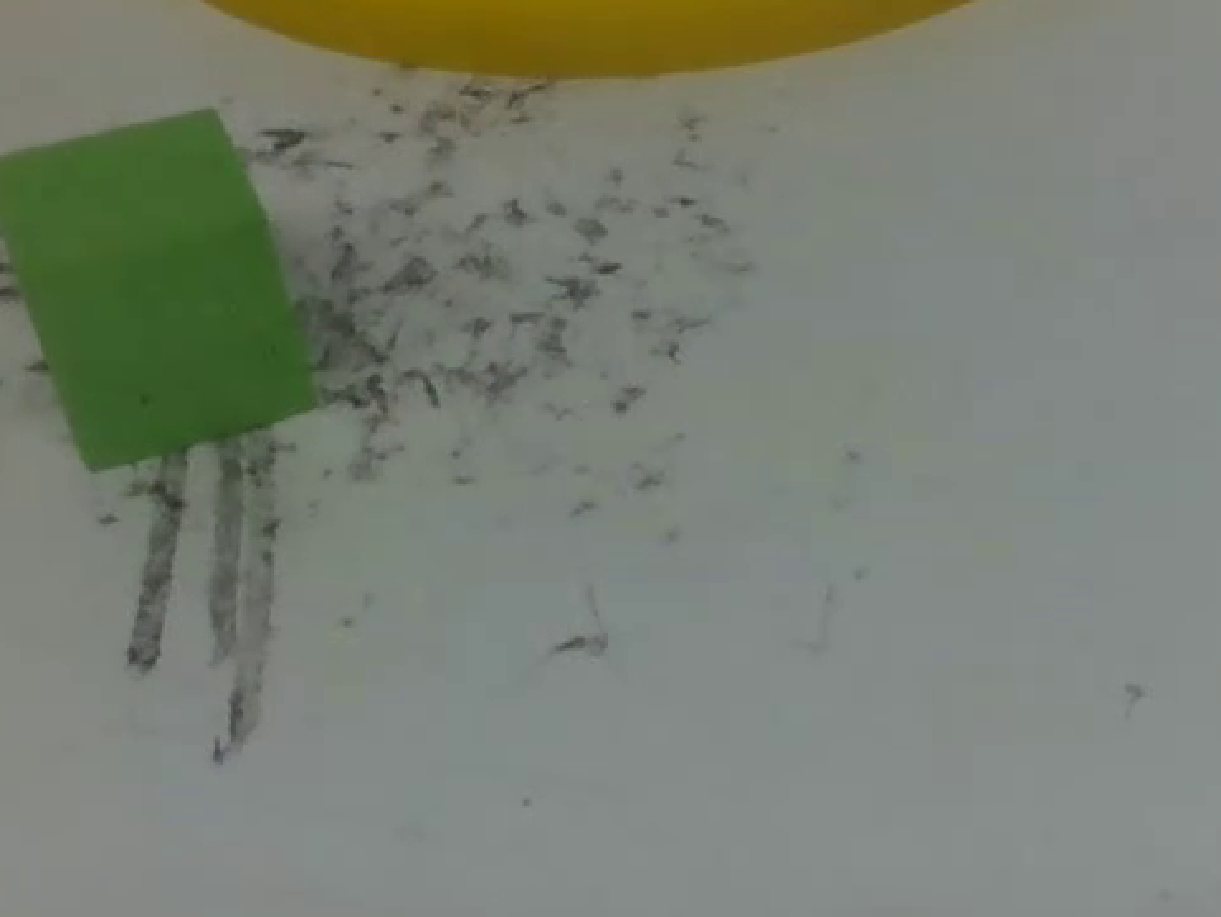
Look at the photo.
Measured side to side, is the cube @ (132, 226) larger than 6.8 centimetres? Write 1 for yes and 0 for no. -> 0
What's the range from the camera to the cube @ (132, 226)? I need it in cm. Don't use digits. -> Thirty-two centimetres
